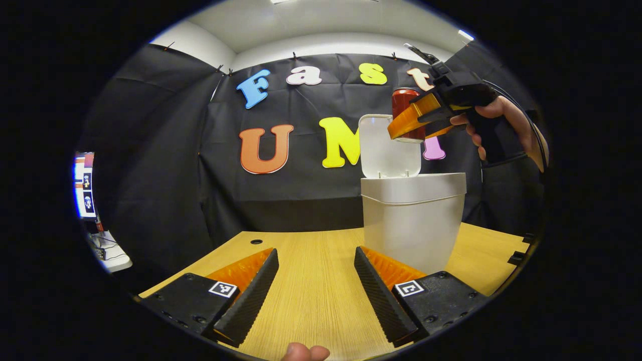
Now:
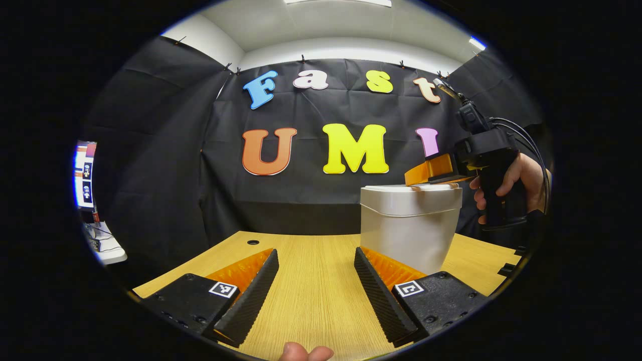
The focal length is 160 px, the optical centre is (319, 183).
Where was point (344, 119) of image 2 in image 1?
[341, 112]
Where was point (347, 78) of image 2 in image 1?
[341, 72]
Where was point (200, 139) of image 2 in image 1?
[197, 142]
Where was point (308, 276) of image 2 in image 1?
[313, 272]
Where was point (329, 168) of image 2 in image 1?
[328, 162]
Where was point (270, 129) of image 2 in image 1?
[266, 127]
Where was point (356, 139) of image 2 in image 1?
[353, 132]
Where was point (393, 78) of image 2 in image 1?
[386, 70]
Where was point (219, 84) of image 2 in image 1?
[212, 86]
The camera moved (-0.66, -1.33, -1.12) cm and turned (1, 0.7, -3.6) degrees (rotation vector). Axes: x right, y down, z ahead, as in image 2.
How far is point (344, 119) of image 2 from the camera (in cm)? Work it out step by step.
Same point in image 1: (341, 112)
Lens distortion: too large to triangulate
Depth by eye ≈ 78.8 cm
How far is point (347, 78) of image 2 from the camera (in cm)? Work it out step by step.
Same point in image 1: (341, 72)
Lens distortion: too large to triangulate
Depth by eye ≈ 78.6 cm
